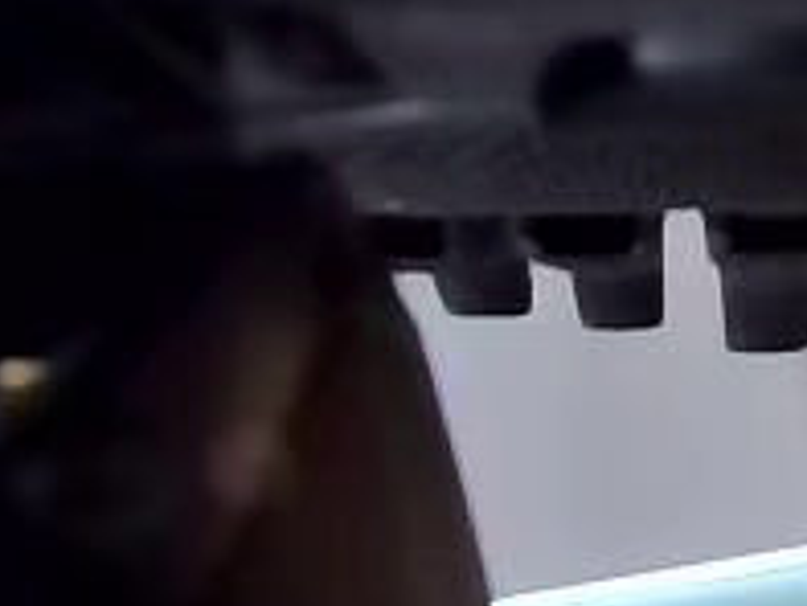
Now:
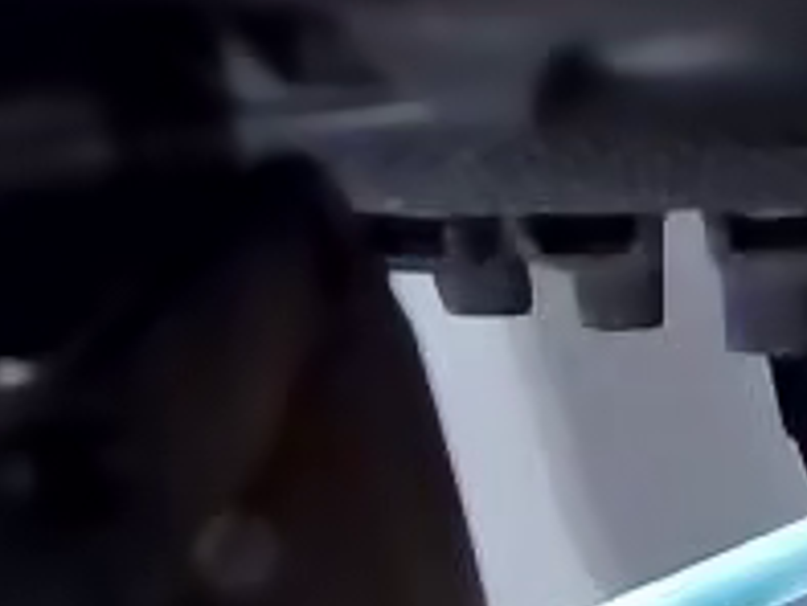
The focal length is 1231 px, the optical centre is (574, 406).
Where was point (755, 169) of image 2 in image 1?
on the gripper
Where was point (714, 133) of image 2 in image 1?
on the gripper
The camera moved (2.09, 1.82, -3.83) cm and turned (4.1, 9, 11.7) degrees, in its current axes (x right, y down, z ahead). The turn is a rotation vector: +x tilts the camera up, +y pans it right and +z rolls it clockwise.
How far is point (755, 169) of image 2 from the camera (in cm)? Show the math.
Match in image 1: it moves with the camera, so can't triangulate
Depth by eye ≈ 6.8 cm
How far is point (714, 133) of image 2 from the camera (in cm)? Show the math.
Match in image 1: it moves with the camera, so can't triangulate
Depth by eye ≈ 6.4 cm
